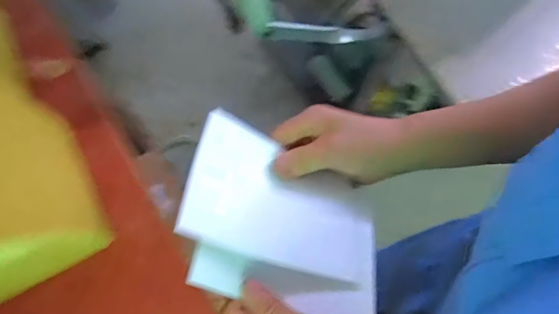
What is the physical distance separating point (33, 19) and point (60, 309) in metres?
1.029

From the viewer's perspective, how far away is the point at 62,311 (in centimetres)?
32.8

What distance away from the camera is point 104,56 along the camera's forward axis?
48.65 inches

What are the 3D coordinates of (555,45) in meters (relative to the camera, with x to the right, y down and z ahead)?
(1.375, -0.557, 2.188)

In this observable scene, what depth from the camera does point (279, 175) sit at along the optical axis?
0.378 metres

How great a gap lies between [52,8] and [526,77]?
2358 mm

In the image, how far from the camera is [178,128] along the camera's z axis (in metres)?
1.271

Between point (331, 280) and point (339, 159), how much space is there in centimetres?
10.6

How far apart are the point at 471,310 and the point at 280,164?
0.601 feet

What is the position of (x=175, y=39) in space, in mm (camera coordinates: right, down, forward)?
(-313, -355, 1276)

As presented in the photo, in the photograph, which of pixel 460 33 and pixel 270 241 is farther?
pixel 460 33

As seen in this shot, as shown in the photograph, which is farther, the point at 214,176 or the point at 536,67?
the point at 536,67

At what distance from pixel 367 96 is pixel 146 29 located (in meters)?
0.678

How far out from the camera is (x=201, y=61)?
4.334 ft

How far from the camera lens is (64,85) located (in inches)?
15.19

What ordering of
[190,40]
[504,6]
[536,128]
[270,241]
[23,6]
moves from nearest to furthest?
[270,241] < [536,128] < [504,6] < [23,6] < [190,40]

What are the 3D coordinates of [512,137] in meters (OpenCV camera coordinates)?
(0.201, -0.016, 0.376)

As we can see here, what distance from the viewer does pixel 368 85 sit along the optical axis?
3.387 ft

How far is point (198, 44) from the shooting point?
4.240 ft

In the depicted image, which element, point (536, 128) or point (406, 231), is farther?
point (406, 231)

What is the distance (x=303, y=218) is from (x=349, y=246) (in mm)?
45

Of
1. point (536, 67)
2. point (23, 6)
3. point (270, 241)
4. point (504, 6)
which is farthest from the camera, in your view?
point (536, 67)

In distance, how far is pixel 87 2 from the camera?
1.185 metres
